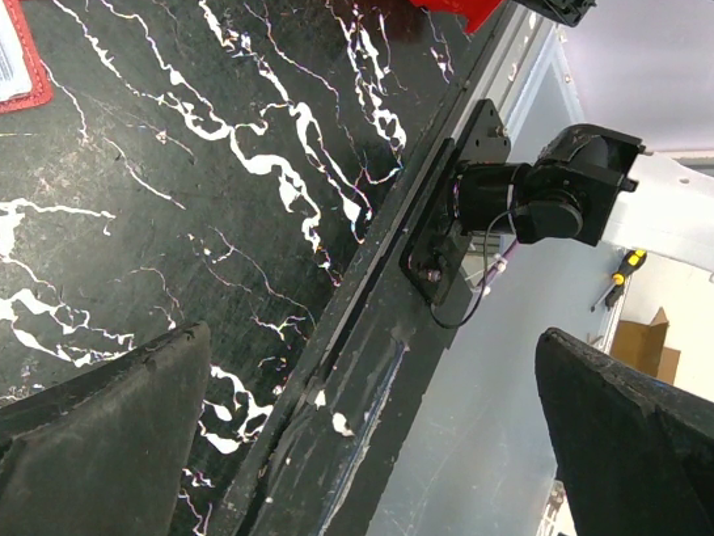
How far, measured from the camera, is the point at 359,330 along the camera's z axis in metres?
0.433

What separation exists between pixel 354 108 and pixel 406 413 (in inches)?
10.05

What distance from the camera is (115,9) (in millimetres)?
271

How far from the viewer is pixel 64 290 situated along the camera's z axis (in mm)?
265

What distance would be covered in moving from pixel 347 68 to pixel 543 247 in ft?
1.255

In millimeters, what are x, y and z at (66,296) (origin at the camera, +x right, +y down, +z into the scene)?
(-134, 13, 266)

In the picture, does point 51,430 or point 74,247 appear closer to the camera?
point 51,430

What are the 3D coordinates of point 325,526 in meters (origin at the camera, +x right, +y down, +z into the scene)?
(-0.023, 0.190, 0.417)

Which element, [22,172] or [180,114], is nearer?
[22,172]

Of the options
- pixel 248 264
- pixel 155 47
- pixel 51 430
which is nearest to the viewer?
pixel 51 430

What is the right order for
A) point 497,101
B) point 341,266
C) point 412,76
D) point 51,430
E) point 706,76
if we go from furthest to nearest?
point 706,76 → point 497,101 → point 412,76 → point 341,266 → point 51,430

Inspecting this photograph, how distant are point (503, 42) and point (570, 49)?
0.155 m

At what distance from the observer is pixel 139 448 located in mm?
108

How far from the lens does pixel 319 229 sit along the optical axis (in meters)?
0.387

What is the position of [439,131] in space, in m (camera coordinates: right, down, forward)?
(0.072, -0.118, 0.489)

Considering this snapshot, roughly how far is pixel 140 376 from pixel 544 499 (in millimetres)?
769

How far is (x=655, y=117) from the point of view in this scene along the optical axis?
701 millimetres

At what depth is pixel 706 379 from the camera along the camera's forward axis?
90.78 inches

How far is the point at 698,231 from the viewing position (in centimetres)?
38.3

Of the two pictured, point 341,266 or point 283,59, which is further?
point 341,266

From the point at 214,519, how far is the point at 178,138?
0.730 ft

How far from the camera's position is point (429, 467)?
1.708ft

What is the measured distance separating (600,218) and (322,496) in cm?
28.8
